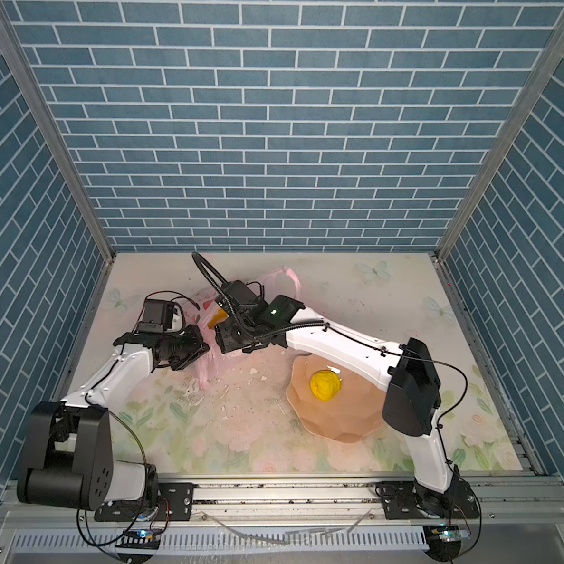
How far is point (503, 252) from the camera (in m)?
0.96
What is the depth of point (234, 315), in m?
0.64
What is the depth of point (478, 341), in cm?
107.1
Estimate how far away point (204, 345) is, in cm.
79.0
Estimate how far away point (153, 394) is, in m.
0.91
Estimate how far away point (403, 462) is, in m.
0.81
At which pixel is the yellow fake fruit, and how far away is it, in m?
(326, 384), 0.864 m
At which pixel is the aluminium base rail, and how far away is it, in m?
(304, 503), 0.766 m
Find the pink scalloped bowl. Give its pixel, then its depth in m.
(310, 409), 0.881 m
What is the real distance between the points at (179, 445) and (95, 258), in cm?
70.5
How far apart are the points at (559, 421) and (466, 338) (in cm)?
30.5
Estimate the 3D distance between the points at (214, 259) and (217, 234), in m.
0.09
